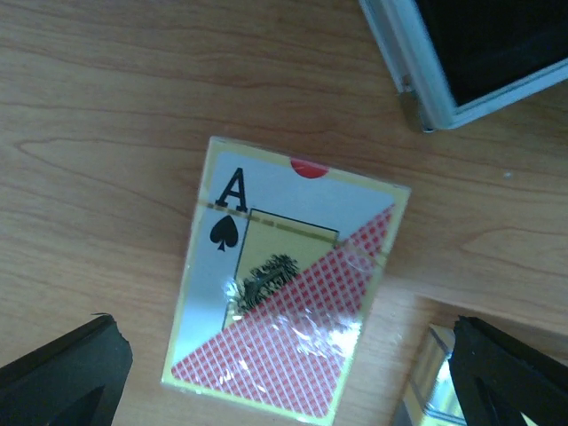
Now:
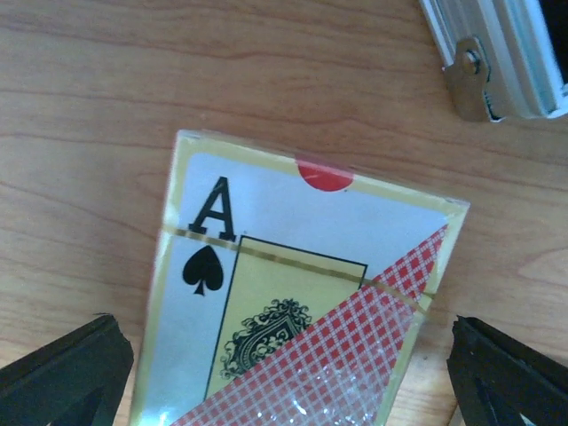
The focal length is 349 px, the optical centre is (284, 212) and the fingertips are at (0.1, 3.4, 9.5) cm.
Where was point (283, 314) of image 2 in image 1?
[279, 265]
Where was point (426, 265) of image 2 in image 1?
[381, 233]
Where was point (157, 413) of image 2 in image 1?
[188, 339]
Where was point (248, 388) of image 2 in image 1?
[253, 321]
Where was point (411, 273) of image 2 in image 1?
[370, 238]
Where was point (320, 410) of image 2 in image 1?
[306, 341]
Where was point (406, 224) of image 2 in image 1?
[364, 202]
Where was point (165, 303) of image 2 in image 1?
[197, 257]
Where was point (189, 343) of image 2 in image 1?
[213, 285]
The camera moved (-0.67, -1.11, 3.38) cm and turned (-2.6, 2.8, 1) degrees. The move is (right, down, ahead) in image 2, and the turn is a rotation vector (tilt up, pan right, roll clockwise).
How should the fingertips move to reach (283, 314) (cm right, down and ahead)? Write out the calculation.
In image 1: (279, 265)
Lens distortion: small
Corrected for the turn = (279, 265) rotated by (2.6, -2.8, -1) degrees = (263, 249)
Disparity in y = 249 - 314 = -65 px
Pixels from centre = 249 - 212 = 37 px
Depth = (focal length × move down - pixels from centre × move ahead) / disparity = (349 × (-1.11) - 37 × 3.38) / (-65) = (-387.39 - 125.06) / (-65) = -512.45 / (-65) = 7.9 cm
Right of the camera = (x - centre x) × depth / focal length = (283 - 284) × 7.9 / 349 = 0.0 cm
Down from the camera = (y - centre y) × depth / focal length = (314 - 212) × 7.9 / 349 = 2.3 cm
Offset = (right, down, depth) - fingertips = (0.0, 2.3, 7.9) - (0.1, 3.4, 9.5) = (-0.1, -1.1, -1.6) cm
If I closed now, would that point be between the fingertips? maybe
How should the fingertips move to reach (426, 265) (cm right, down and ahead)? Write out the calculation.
In image 1: (381, 233)
Lens distortion: small
Corrected for the turn = (381, 233) rotated by (2.6, -2.8, -1) degrees = (363, 215)
Disparity in x = 363 - 426 = -63 px
Pixels from centre = 363 - 284 = 79 px
Depth = (focal length × move right - pixels from centre × move ahead) / disparity = (349 × (-0.67) - 79 × 3.38) / (-63) = (-233.83 - 267.02) / (-63) = -500.85 / (-63) = 8.0 cm
Right of the camera = (x - centre x) × depth / focal length = (426 - 284) × 8.0 / 349 = 3.3 cm
Down from the camera = (y - centre y) × depth / focal length = (265 - 212) × 8.0 / 349 = 1.2 cm
Offset = (right, down, depth) - fingertips = (3.3, 1.2, 8.0) - (0.1, 3.4, 9.5) = (3.2, -2.2, -1.5) cm
If I closed now, would that point be between the fingertips? no
